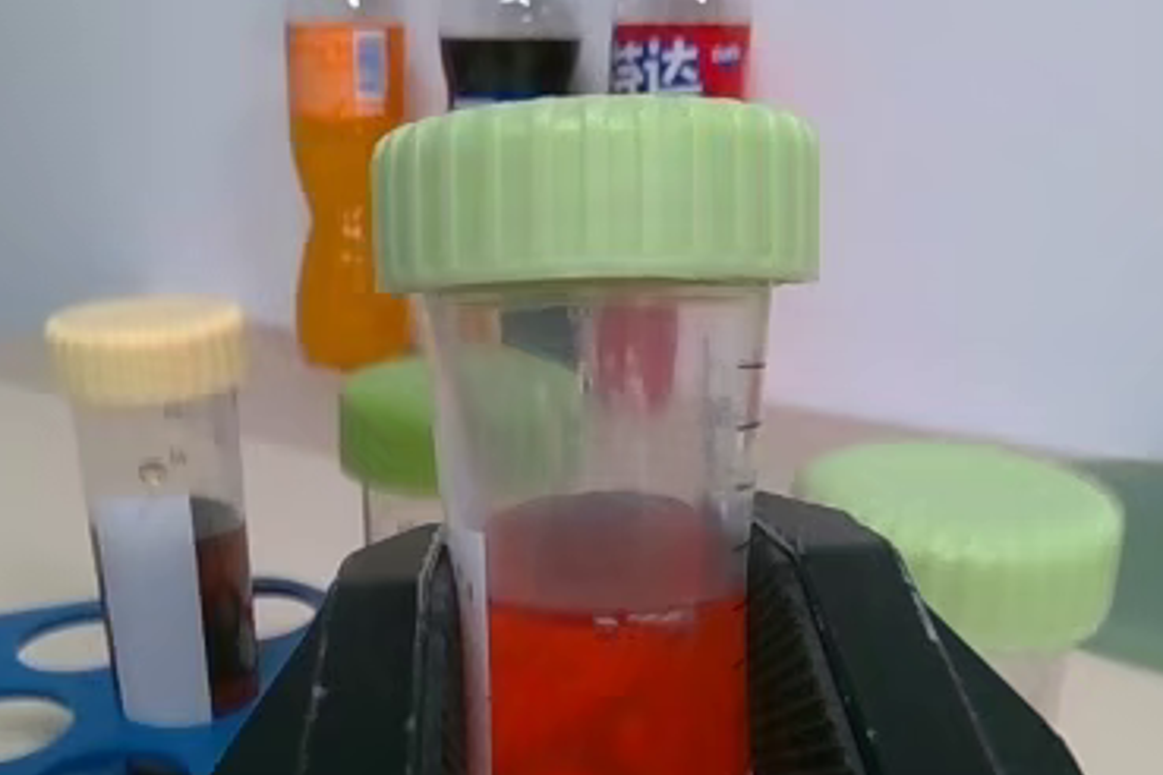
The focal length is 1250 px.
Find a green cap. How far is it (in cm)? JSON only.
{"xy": [635, 184], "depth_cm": 7.6}
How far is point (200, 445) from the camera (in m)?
0.210
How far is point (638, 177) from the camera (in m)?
0.076
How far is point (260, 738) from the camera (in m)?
0.073
